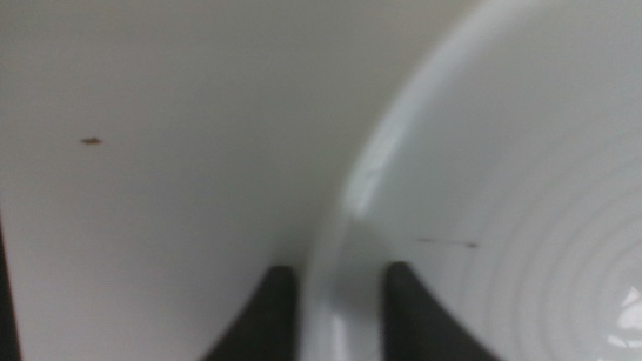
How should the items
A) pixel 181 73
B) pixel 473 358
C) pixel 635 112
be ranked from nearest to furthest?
pixel 473 358, pixel 181 73, pixel 635 112

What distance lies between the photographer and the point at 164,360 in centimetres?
12.8

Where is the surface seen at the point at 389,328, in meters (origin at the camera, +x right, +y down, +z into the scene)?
(0.014, 0.030, 0.108)

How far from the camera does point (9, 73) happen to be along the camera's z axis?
0.347 ft

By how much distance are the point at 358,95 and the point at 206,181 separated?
1.50 inches

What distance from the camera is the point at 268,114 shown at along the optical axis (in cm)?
11.4

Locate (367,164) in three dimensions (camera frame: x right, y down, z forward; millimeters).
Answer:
(11, -4, 122)

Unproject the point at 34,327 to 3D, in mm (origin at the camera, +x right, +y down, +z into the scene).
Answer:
(-65, 33, 122)

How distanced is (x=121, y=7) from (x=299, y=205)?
0.055 meters

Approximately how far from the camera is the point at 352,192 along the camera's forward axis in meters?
0.123

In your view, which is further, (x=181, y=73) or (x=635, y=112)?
(x=635, y=112)

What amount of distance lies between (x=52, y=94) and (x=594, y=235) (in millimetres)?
131

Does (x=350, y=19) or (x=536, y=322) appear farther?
(x=536, y=322)

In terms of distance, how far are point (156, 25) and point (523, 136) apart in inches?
3.39

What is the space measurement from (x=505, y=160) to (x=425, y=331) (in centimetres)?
5.7

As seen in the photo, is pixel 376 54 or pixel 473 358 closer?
pixel 473 358

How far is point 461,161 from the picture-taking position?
126mm

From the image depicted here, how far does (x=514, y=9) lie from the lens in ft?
0.388

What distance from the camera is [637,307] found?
144mm

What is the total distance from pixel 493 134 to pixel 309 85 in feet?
0.151

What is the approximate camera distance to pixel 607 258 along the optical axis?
138 mm

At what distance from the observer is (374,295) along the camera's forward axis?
129 mm

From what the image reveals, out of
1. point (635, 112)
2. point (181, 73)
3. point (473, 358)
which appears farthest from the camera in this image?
point (635, 112)
